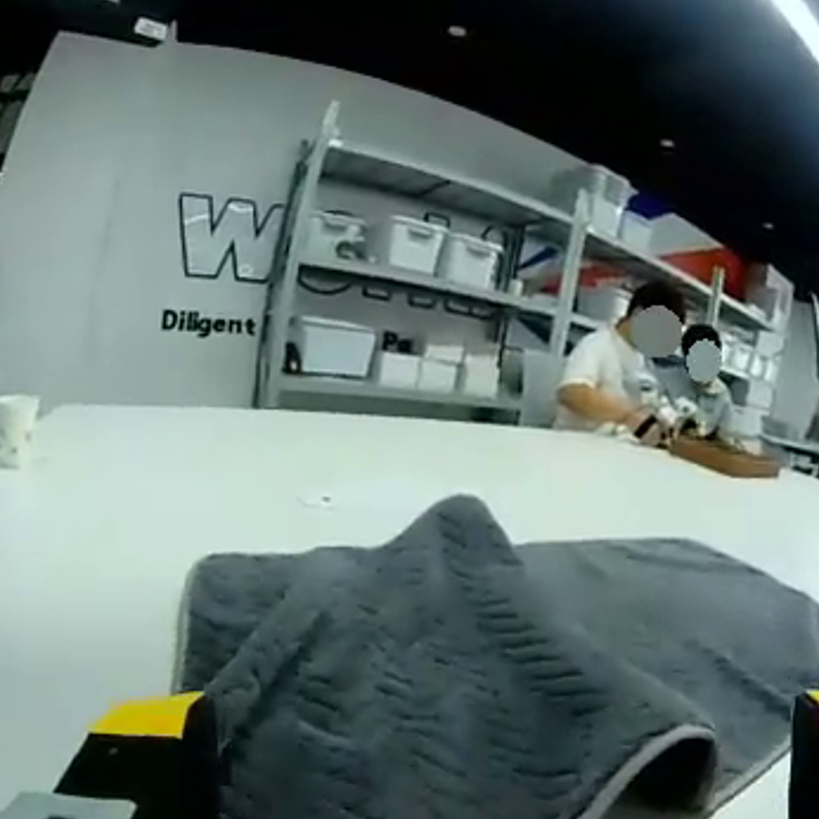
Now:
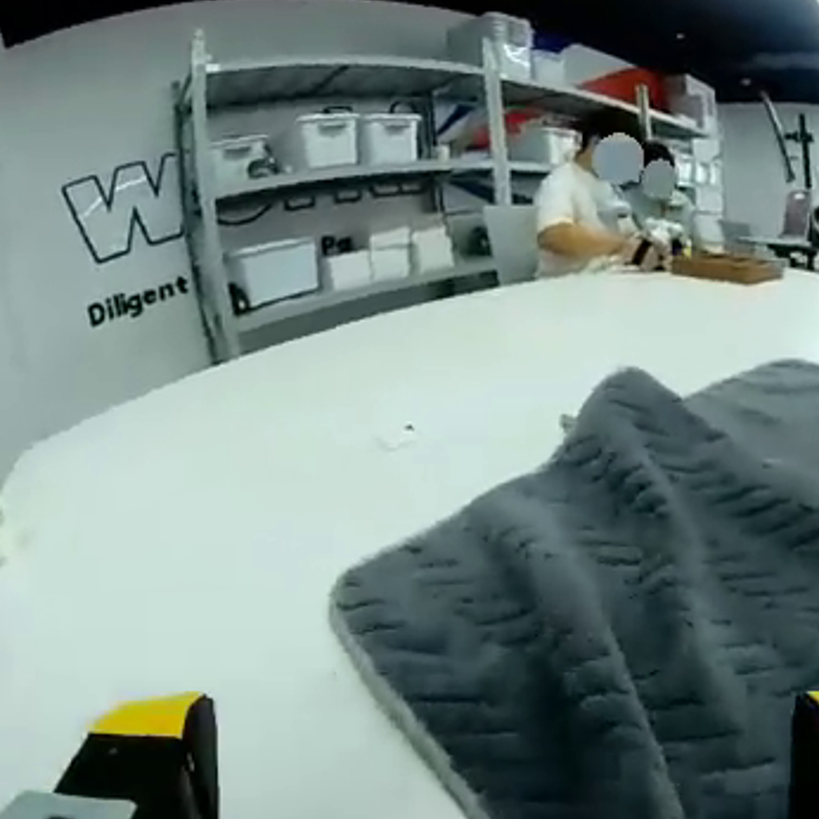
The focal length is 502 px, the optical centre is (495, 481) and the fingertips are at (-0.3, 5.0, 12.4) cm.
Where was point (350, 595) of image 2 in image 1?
[203, 570]
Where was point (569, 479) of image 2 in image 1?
[387, 558]
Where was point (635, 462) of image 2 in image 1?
[422, 555]
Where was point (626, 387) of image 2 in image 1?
[453, 505]
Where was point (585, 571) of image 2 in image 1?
[344, 612]
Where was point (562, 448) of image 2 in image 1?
[397, 538]
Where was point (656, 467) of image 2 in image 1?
[440, 565]
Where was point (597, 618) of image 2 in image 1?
[326, 642]
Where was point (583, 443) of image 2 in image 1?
[407, 537]
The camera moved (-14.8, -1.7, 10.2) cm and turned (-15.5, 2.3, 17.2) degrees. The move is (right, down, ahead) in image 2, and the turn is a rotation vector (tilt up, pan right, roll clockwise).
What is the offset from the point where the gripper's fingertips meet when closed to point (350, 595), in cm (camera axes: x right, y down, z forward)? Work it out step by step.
In image 1: (203, 570)
Lens distortion: too large to triangulate
Estimated depth ~ 23.8 cm
Right of the camera ~ -7.2 cm
Down from the camera ~ 5.7 cm
Offset = (right, down, depth) - fingertips = (-7.2, 5.7, 23.8) - (-0.3, 5.0, 12.4) = (-6.9, 0.7, 11.4) cm
If I closed now, would that point be between the fingertips? no
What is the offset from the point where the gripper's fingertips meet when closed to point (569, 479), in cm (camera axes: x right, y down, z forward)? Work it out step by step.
In image 1: (387, 558)
Lens distortion: small
With the camera's turn undone = (387, 558) rotated by (15.5, -2.3, -17.2) degrees = (375, 455)
Parallax in x = 375 - 569 = -194 px
Pixels from centre = 375 - 495 = -120 px
Depth = (focal length * move right - pixels from centre * move ahead) / parallax = (502 * (-14.8) - (-120) * 10.2) / (-194) = (-7429.6 - (-1224)) / (-194) = -6205.6 / (-194) = 32.0 cm
Right of the camera = (x - centre x) * depth / focal length = (569 - 495) * 32.0 / 502 = 4.7 cm
Down from the camera = (y - centre y) * depth / focal length = (479 - 481) * 32.0 / 502 = -0.1 cm
Offset = (right, down, depth) - fingertips = (4.7, -0.1, 32.0) - (-0.3, 5.0, 12.4) = (5.0, -5.1, 19.6) cm
If I closed now, would that point be between the fingertips? no
